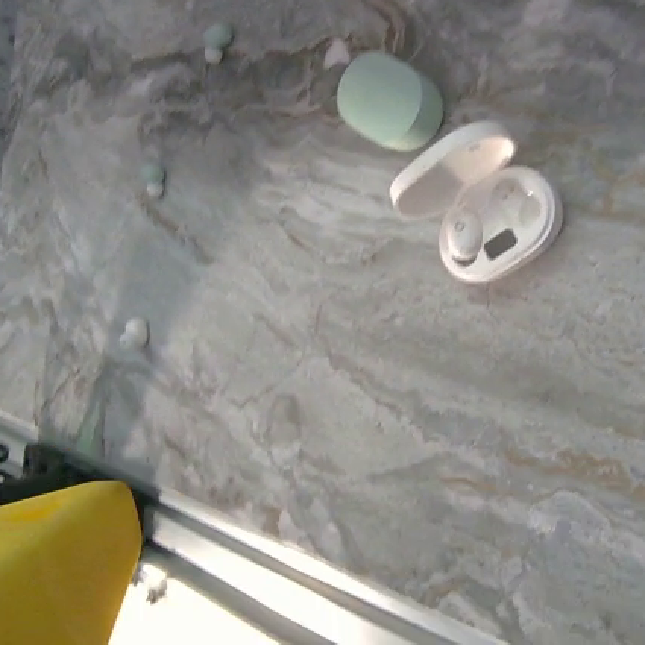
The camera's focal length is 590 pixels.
Which of the closed mint-green case at (389, 102) and the white charging case at (480, 213) is closer to the fingertips?
Answer:
The white charging case is nearer.
